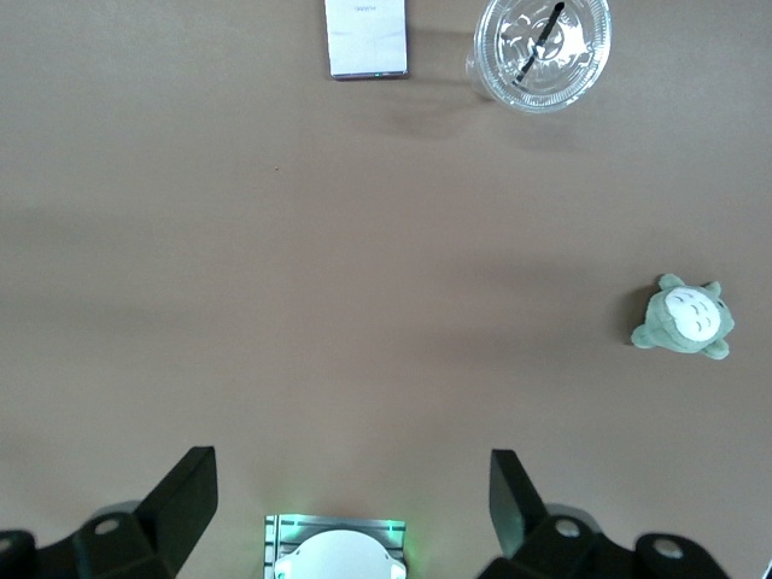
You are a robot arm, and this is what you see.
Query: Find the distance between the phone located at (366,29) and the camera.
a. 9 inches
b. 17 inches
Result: b.
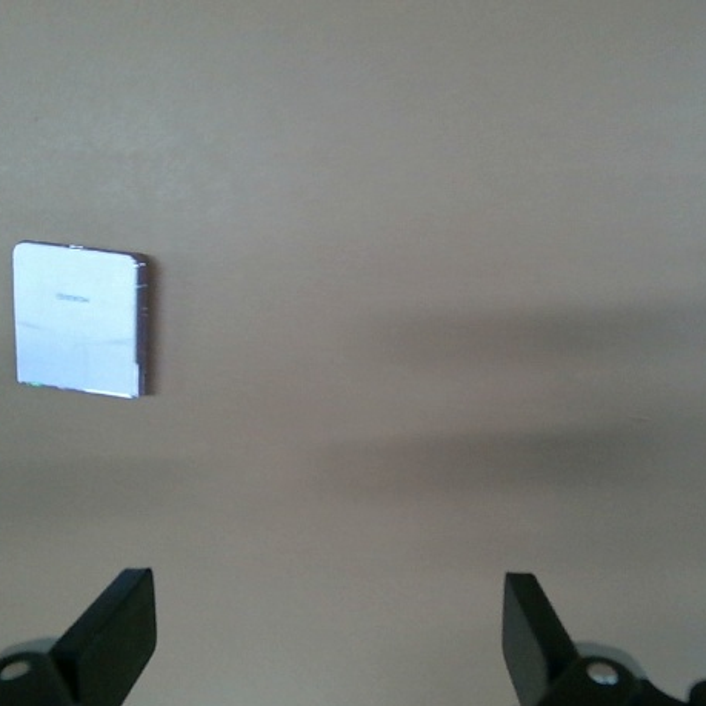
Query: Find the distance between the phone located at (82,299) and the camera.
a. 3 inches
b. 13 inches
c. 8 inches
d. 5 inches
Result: b.
